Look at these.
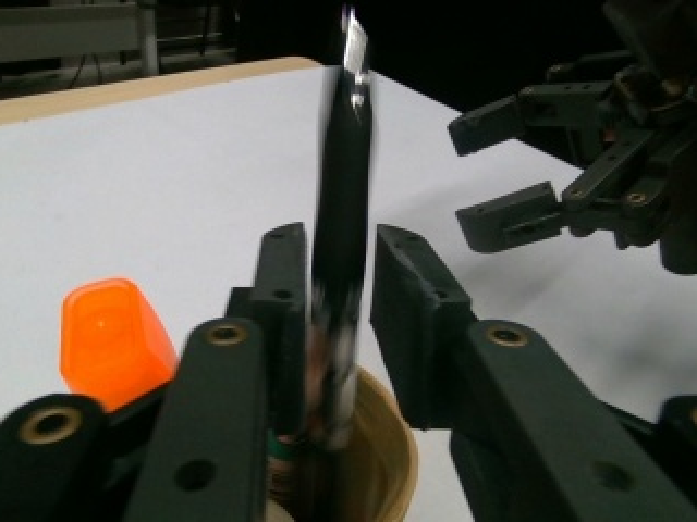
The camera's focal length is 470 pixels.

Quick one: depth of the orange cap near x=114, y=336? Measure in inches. I'd estimate 3.0 in.
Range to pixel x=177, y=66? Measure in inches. Pixel x=177, y=66 sits about 83.0 in away.
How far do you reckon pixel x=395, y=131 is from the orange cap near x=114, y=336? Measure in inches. Around 16.9 in.
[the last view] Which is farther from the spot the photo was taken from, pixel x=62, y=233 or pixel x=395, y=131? pixel x=395, y=131
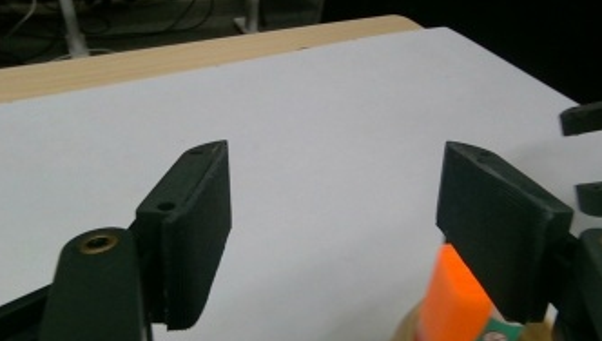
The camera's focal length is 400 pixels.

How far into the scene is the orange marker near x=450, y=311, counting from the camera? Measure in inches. 5.0 in, roughly.
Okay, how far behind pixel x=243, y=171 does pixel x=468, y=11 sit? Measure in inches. 30.6 in farther.
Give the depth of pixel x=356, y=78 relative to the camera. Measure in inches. 18.5 in.
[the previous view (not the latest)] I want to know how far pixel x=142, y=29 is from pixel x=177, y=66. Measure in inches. Roughly 21.9 in.
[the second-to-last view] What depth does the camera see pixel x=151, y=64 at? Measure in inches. 63.5 in or so.
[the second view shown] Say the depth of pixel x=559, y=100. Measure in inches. Close to 19.8 in.
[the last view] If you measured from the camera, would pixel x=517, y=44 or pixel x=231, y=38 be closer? Pixel x=231, y=38, I think.
